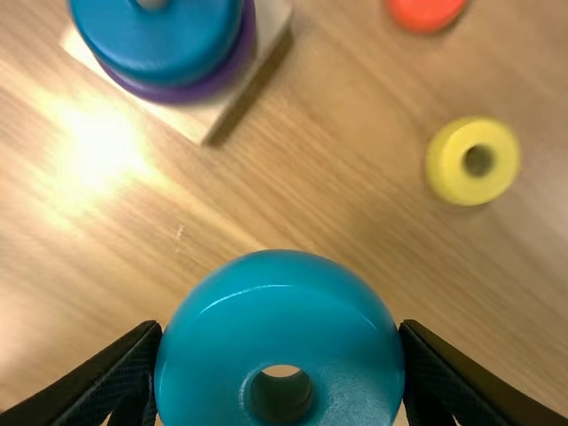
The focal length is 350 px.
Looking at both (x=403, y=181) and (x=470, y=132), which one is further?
(x=403, y=181)

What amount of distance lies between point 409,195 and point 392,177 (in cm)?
1.5

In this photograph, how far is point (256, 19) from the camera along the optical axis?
16.9 centimetres

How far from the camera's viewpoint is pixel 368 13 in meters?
0.189

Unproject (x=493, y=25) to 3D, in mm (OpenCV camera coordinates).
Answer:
(121, -107, 191)

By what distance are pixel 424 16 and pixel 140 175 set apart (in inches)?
6.86

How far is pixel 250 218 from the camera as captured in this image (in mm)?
206

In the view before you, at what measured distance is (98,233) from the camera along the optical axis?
0.205 meters

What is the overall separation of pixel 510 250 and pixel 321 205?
0.404 feet

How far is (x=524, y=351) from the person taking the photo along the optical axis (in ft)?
0.738

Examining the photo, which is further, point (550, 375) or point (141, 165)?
point (550, 375)

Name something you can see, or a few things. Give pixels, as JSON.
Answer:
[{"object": "light blue ring", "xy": [279, 311]}, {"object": "purple ring", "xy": [169, 93]}]

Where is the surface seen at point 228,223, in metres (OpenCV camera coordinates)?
(-0.030, 0.005, 0.206)

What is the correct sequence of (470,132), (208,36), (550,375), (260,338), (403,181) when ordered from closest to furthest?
(260,338) < (208,36) < (470,132) < (403,181) < (550,375)

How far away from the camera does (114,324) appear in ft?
0.703

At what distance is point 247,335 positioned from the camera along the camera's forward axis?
0.079m

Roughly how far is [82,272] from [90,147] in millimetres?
75

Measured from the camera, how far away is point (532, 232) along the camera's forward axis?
212mm
